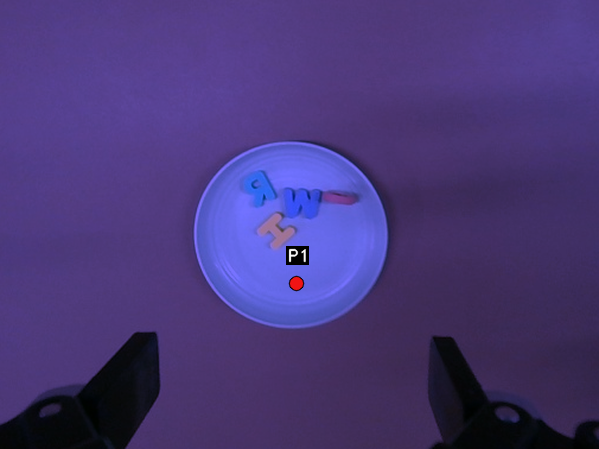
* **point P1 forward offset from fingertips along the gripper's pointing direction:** 13.1 in
